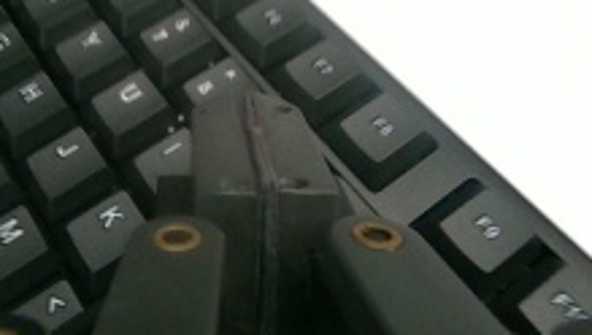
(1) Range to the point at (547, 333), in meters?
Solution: 0.114
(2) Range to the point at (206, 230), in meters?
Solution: 0.070
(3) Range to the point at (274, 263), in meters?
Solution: 0.078
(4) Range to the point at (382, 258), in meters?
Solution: 0.068
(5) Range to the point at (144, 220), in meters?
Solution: 0.117
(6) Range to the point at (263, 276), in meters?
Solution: 0.079
